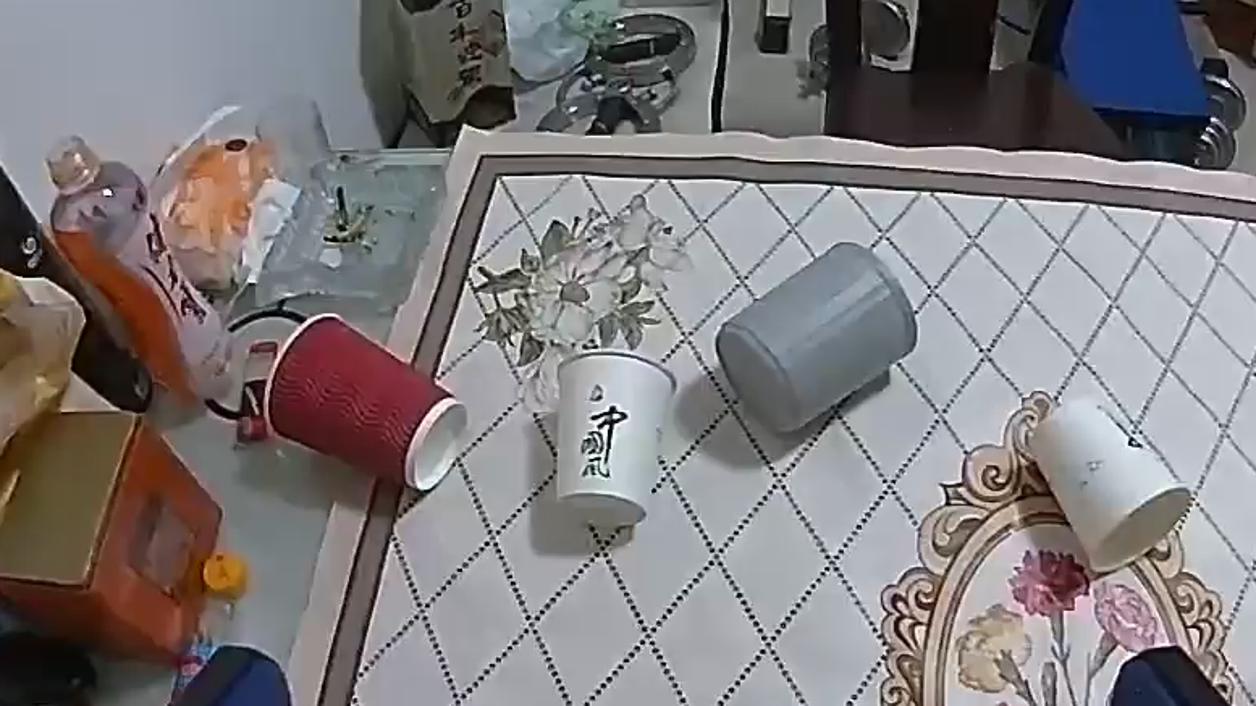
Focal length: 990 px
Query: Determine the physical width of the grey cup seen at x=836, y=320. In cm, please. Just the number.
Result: 7.7
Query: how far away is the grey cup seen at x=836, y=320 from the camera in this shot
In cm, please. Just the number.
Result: 58.2
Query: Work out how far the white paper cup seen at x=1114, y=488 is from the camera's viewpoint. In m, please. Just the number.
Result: 0.517
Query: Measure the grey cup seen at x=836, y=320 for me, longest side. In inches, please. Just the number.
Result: 4.7
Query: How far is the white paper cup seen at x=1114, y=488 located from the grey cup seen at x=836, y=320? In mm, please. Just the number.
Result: 190
